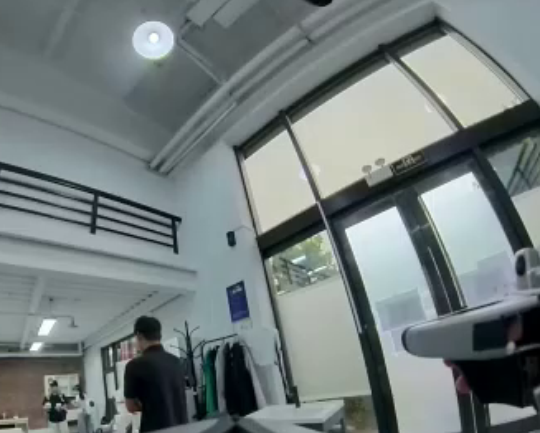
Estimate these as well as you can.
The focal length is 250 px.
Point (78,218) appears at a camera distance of 2.70 m.
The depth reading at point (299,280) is 2.94 m.
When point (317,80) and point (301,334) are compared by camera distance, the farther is point (317,80).
